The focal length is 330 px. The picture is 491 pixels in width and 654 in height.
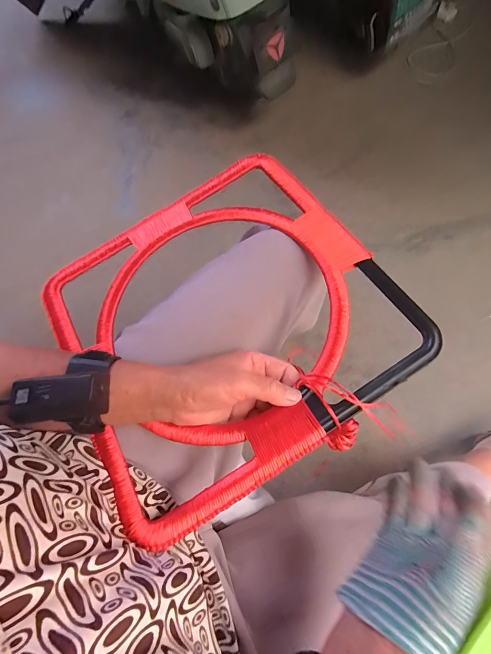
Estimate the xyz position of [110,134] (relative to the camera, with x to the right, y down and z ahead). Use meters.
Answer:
(-0.518, -0.741, 1.264)

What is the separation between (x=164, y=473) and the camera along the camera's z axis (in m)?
0.331

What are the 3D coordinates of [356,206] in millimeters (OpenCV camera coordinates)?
(346, -377, 1024)

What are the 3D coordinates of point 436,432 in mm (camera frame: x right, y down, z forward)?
(458, 253, 787)

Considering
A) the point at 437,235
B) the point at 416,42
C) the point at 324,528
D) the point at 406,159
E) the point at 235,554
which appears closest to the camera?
the point at 235,554

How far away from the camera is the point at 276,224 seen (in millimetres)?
386

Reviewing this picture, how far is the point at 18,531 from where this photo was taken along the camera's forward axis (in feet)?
0.588

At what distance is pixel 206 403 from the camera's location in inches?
11.15

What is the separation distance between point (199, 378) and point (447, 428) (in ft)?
2.519

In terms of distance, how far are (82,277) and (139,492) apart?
0.862 m

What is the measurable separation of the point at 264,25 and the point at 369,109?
0.507m

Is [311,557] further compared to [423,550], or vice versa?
[311,557]

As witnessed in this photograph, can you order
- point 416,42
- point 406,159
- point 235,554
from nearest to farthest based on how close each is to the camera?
point 235,554 → point 406,159 → point 416,42

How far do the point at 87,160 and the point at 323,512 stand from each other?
1.343 meters

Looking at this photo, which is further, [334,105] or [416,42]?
[416,42]

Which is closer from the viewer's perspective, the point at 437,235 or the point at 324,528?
the point at 324,528

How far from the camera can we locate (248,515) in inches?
16.40

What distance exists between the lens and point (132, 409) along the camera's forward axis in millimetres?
290

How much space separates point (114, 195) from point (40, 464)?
4.077 feet

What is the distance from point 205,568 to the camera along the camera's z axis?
28.3cm

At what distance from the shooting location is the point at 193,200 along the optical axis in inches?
16.93

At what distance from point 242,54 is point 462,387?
43.74 inches

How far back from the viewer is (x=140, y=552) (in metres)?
0.248
